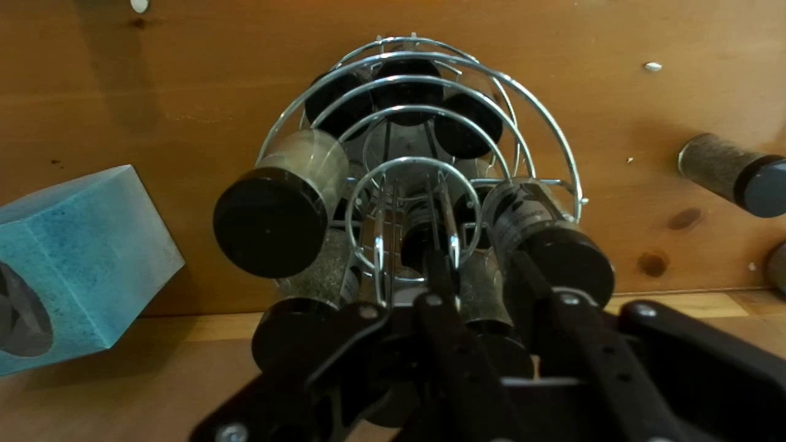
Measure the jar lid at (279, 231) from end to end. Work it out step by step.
Real span ≈ 4.3 cm
Endpoints: (232, 184), (311, 263)
Span in pixels = √((311 − 232)² + (263 − 184)²) = 112 px
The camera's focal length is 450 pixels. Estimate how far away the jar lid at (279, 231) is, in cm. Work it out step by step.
Distance = focal length × real span / span in pixels = 450 × 4.3 / 112 = 17.3 cm
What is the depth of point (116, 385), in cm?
37.5
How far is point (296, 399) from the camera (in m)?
0.087
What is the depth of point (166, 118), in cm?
37.6
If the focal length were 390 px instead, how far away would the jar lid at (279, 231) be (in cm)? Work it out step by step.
Distance = focal length × real span / span in pixels = 390 × 4.3 / 112 = 15.0 cm
